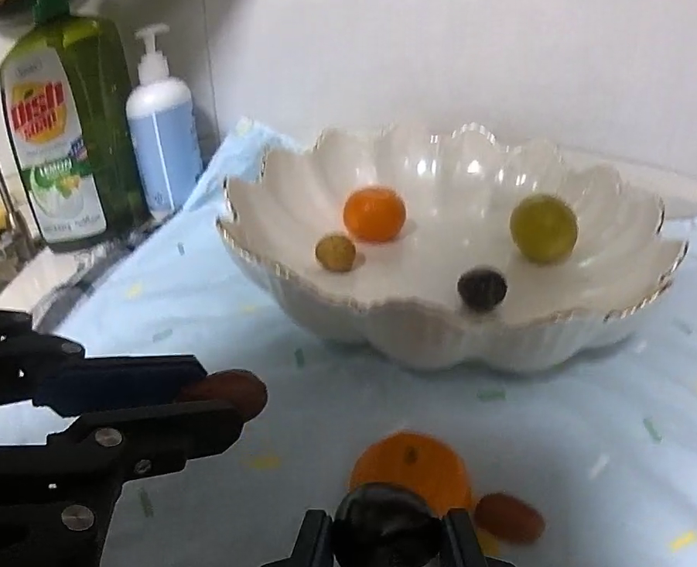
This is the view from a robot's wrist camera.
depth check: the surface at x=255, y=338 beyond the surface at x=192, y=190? no
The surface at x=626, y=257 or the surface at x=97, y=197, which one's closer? surface at x=626, y=257
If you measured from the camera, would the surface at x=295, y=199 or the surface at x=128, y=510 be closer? surface at x=128, y=510
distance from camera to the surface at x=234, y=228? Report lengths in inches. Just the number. 10.2
